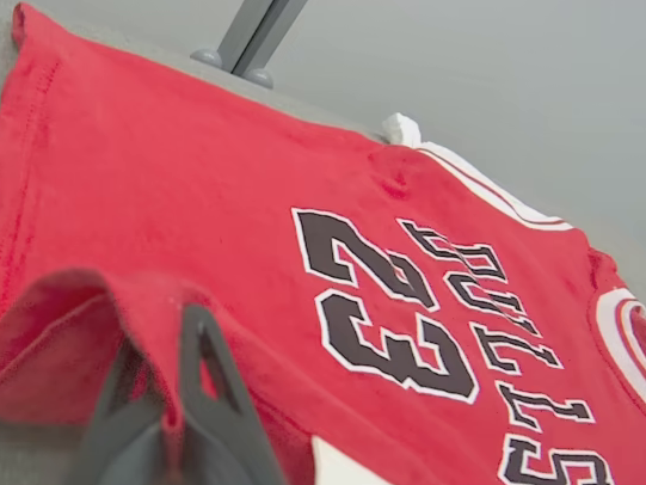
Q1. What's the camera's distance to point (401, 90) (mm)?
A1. 778 mm.

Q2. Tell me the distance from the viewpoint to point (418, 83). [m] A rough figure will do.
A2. 0.78 m.

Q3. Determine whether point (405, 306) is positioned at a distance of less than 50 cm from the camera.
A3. Yes.

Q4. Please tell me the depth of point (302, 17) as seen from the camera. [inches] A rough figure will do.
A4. 27 in.

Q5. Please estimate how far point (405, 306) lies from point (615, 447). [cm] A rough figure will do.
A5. 12 cm.

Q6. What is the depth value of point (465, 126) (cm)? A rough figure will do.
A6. 85 cm.

